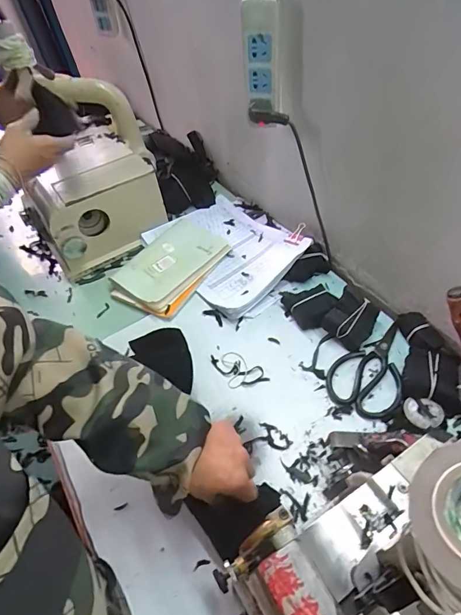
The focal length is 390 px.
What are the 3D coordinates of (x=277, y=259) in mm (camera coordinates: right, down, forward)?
(87, -90, 727)

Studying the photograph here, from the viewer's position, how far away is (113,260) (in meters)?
0.82

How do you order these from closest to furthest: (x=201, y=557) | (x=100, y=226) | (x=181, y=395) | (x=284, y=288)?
(x=181, y=395) → (x=201, y=557) → (x=284, y=288) → (x=100, y=226)

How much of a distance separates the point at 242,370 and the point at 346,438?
0.18 meters

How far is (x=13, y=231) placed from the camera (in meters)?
0.95

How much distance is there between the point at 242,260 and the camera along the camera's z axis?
76.0cm

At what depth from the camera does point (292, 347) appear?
24.61 inches

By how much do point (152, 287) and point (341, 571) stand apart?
542mm

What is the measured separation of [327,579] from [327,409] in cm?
26.1

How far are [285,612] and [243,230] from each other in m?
0.66

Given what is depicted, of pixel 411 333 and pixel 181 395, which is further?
pixel 411 333

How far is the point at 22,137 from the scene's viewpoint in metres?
0.65

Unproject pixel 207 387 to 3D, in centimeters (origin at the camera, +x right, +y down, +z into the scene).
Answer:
(-3.4, 12.0, 58.9)

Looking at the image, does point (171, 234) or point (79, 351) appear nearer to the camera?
point (79, 351)

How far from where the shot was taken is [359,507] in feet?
1.09

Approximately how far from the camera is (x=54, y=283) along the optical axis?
31.59 inches

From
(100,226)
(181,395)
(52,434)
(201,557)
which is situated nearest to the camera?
(52,434)

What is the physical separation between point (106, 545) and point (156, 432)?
0.22 m

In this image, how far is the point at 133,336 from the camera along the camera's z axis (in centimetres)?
67.6

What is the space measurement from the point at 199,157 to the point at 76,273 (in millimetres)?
447

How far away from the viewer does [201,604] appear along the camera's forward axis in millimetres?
419

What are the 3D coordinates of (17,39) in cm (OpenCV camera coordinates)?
(-42.2, -53.0, 79.9)

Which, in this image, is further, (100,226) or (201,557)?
(100,226)
